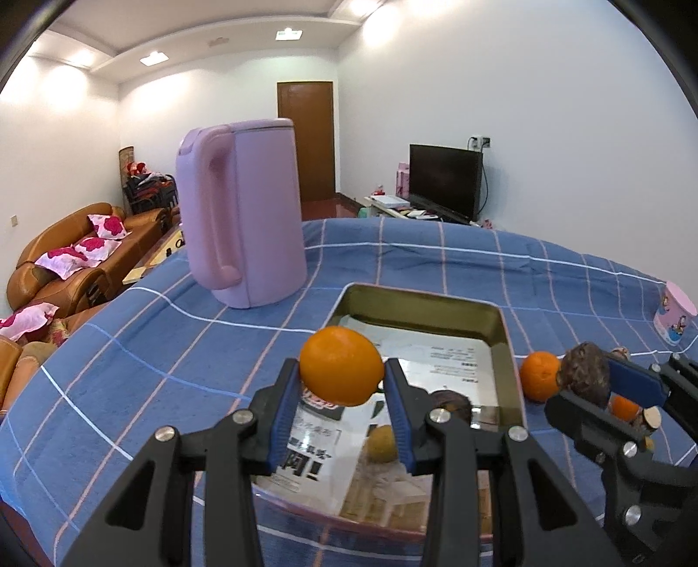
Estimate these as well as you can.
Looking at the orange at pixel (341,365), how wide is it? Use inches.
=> 1.4 in.
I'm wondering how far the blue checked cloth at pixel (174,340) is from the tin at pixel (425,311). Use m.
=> 0.261 m.
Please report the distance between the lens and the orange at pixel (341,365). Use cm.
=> 10.5 cm.
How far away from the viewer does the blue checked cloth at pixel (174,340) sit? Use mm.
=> 244 mm.
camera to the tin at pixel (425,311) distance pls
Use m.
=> 0.245 m.
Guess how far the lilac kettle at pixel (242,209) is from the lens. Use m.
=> 0.247 m.
